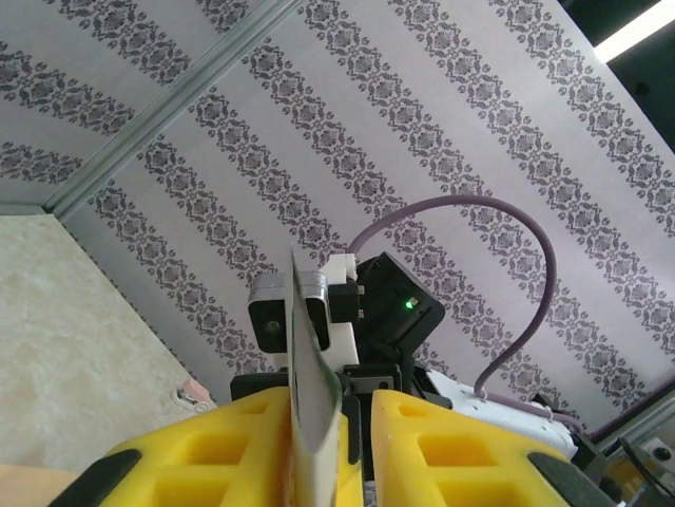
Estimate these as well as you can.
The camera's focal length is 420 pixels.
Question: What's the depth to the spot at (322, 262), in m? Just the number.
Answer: 0.797

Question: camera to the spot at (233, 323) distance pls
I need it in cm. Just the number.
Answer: 81.6

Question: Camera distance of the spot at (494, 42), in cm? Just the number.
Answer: 73.9

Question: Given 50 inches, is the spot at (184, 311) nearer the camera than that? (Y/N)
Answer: Y

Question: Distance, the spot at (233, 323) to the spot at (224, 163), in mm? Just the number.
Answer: 310

